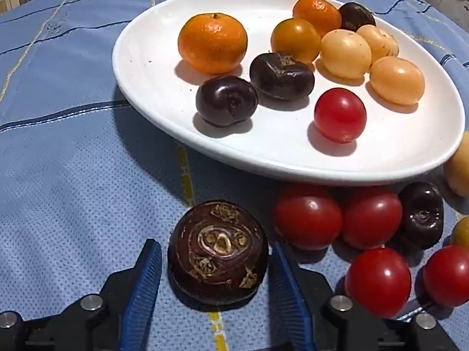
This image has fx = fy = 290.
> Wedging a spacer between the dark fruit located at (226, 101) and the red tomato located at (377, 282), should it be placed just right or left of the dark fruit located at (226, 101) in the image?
right
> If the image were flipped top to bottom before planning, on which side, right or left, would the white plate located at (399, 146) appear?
right
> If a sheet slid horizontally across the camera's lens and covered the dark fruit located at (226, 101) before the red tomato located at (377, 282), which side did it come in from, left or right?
left
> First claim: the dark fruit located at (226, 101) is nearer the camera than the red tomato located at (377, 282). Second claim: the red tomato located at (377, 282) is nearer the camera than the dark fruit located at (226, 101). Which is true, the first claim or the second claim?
the second claim
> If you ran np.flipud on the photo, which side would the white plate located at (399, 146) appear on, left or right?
right
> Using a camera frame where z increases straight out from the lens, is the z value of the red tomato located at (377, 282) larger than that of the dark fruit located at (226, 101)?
no
